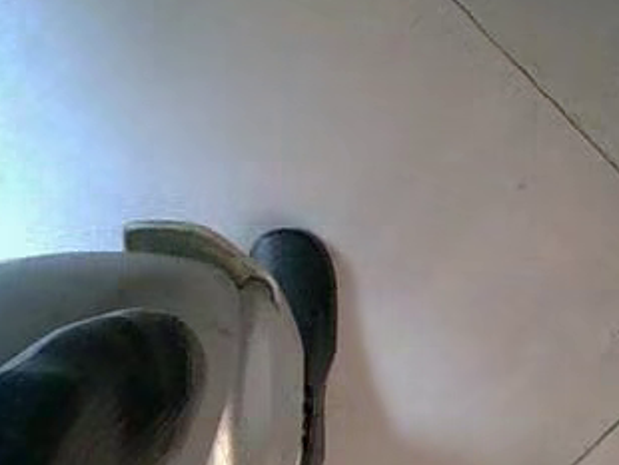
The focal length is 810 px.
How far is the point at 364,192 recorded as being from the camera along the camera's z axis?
2.012 ft

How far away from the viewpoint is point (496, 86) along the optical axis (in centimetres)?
59.7

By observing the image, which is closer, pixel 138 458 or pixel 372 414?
pixel 138 458

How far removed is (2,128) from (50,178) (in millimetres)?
52

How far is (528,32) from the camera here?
1.938 feet

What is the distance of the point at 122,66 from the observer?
2.063 ft

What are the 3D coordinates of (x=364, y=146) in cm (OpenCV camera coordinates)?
(4.2, -6.4, 61.1)

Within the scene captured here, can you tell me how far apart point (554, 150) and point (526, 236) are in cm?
6.8

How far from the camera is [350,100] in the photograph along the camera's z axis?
2.002 ft

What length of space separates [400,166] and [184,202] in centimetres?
16.5

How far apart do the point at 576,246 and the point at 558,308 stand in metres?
0.049

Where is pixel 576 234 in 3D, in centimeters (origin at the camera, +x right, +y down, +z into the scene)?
(20.3, 0.2, 59.6)

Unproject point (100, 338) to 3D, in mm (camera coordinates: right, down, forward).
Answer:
(-22, 12, 91)

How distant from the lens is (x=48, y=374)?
0.080m

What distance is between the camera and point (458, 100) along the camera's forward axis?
601 millimetres

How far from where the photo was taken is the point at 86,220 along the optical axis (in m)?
0.638

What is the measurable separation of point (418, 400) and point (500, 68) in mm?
260

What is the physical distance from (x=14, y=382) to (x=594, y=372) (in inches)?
23.00

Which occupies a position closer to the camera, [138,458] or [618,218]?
[138,458]

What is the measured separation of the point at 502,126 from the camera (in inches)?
23.54
